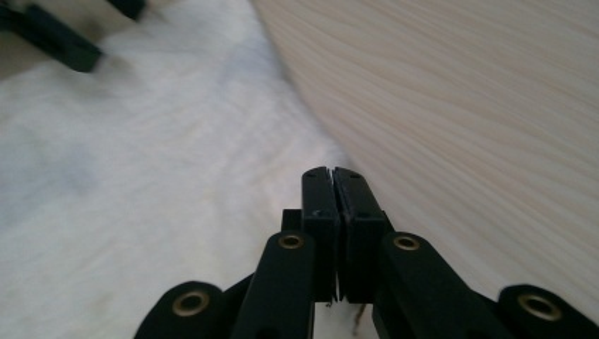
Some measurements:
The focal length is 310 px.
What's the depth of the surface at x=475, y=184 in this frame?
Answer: roughly 15.7 cm
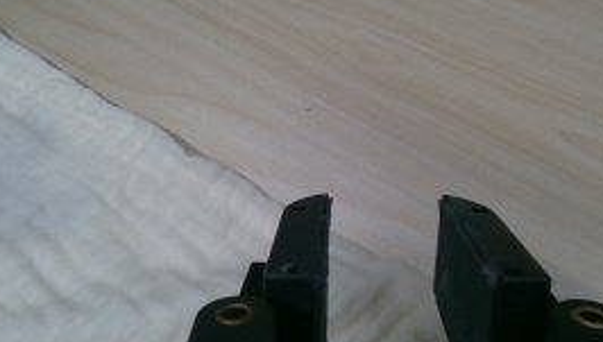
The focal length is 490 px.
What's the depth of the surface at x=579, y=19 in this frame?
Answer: roughly 19.1 cm
